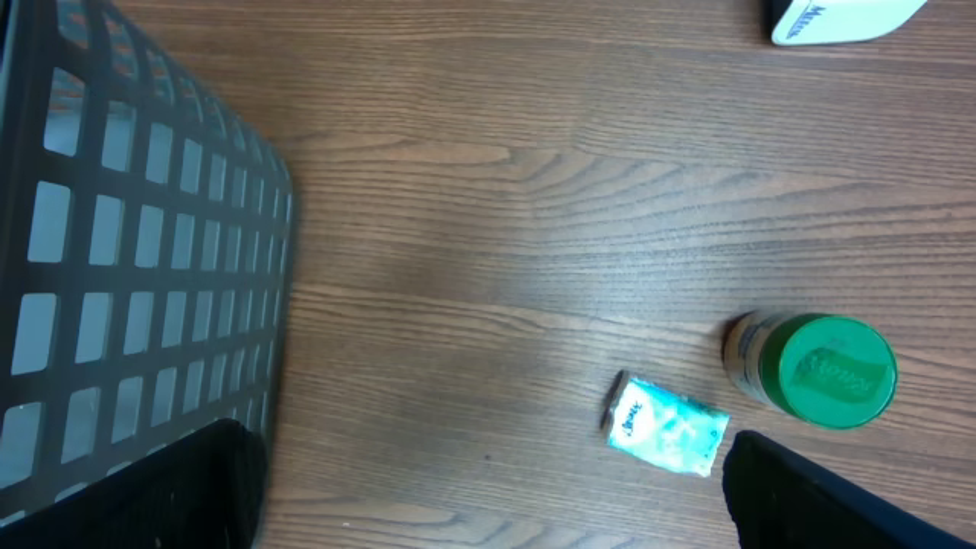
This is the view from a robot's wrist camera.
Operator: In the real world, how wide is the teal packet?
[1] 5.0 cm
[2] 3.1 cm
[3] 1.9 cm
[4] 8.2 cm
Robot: 1
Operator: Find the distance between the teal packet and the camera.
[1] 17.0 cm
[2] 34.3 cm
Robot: 2
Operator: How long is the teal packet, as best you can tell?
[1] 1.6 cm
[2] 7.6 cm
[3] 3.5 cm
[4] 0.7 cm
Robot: 2
